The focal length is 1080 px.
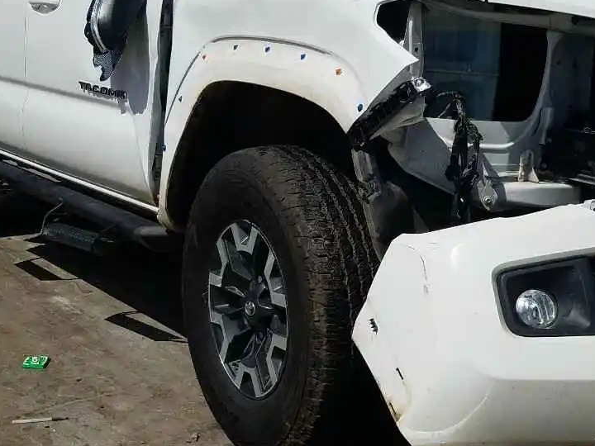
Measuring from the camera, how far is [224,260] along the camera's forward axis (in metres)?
3.38

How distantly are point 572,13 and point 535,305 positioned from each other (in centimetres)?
78

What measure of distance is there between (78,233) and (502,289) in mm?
2275

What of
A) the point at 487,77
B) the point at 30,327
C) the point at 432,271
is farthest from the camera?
the point at 30,327

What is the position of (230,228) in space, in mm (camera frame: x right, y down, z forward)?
(-202, 17, 3345)

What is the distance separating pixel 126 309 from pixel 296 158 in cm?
226

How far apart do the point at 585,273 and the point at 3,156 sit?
365cm

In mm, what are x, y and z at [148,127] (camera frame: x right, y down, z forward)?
(-517, -334, 3883)

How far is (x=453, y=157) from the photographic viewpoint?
8.94 ft

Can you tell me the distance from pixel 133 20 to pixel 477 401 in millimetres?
2117

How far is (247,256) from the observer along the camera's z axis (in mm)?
3267

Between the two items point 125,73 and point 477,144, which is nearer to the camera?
point 477,144

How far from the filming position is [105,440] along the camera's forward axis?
368cm

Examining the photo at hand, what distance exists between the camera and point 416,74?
2.70 metres

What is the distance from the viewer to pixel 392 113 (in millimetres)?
2666

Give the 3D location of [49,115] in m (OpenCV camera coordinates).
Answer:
(-1.02, -0.45, 4.64)

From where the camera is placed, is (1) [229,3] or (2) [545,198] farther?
(1) [229,3]

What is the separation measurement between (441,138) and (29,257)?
396 centimetres

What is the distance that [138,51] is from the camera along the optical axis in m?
3.92

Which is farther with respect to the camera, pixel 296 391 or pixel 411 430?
pixel 296 391

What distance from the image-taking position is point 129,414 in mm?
3897

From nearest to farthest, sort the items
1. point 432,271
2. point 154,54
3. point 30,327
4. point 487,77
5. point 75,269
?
point 432,271 → point 487,77 → point 154,54 → point 30,327 → point 75,269

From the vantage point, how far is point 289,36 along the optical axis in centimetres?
309
